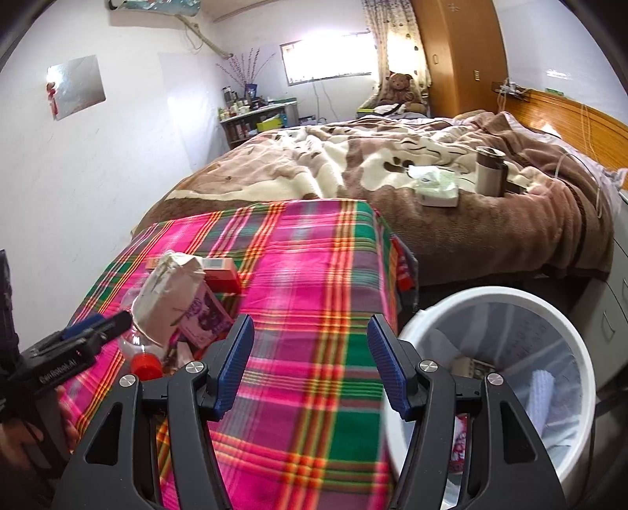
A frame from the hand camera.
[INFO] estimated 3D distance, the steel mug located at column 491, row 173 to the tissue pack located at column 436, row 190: 19.5 cm
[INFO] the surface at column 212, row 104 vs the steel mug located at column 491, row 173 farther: The surface at column 212, row 104
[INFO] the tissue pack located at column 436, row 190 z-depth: 46.6 cm
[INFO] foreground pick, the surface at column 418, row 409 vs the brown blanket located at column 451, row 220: The surface at column 418, row 409
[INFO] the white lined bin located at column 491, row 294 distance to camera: 20.4 cm
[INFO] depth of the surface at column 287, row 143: 115.0 cm
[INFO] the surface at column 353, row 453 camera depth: 13.2 cm
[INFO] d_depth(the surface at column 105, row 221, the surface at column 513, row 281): 54.6 cm
